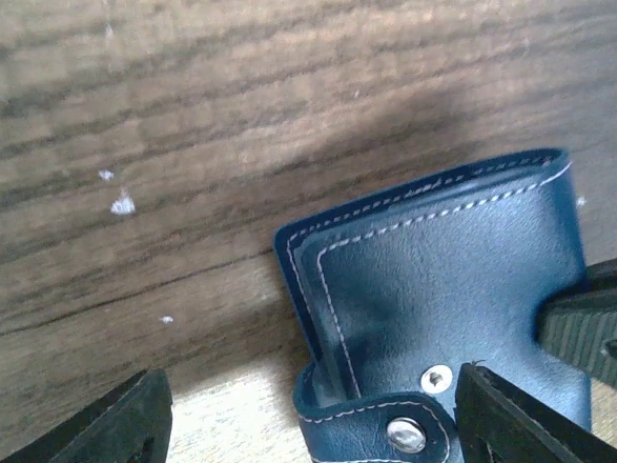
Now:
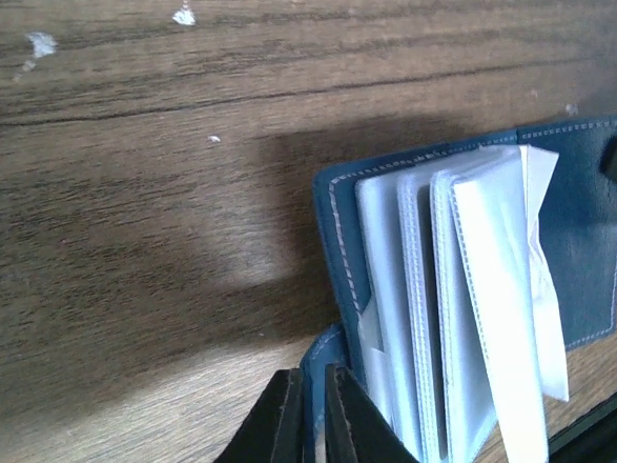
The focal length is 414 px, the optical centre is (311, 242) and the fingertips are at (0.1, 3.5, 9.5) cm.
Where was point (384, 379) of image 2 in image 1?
out of view
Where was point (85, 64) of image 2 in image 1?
[19, 275]
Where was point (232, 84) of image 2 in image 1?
[182, 261]
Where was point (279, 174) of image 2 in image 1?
[240, 339]
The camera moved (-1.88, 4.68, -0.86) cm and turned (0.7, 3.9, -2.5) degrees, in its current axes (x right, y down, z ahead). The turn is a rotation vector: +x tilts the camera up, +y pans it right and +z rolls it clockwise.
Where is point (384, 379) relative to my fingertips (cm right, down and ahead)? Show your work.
In image 1: out of view, so can't triangulate
Depth ≈ 10.9 cm
Right of the camera = (x − centre x) × depth ÷ focal length = (384 − 311) × 10.9 ÷ 414 = 1.9 cm
Down from the camera = (y − centre y) × depth ÷ focal length = (379 − 242) × 10.9 ÷ 414 = 3.6 cm
Offset = (right, down, depth) − fingertips = (1.9, 3.6, 10.9) − (0.1, 3.5, 9.5) = (1.8, 0.1, 1.4) cm
Is that point where the fingertips would close? maybe
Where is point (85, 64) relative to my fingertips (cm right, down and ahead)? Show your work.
In image 1: (19, 275)
Lens distortion: small
Corrected for the turn = (19, 275) rotated by (-0.7, -3.9, 2.5) degrees = (-27, 268)
Disparity in y = 268 − 64 = 204 px
Pixels from centre = 268 − 242 = 26 px
Depth = (focal length × move down − pixels from centre × move ahead) ÷ disparity = (414 × 4.68 − 26 × (-0.86)) ÷ 204 = (1937.52 − (-22.36)) ÷ 204 = 1959.88 ÷ 204 = 9.6 cm
Right of the camera = (x − centre x) × depth ÷ focal length = (85 − 311) × 9.6 ÷ 414 = -5.2 cm
Down from the camera = (y − centre y) × depth ÷ focal length = (64 − 242) × 9.6 ÷ 414 = -4.1 cm
Offset = (right, down, depth) − fingertips = (-5.2, -4.1, 9.6) − (0.1, 3.5, 9.5) = (-5.3, -7.6, 0.1) cm
Is that point where the fingertips would close? no
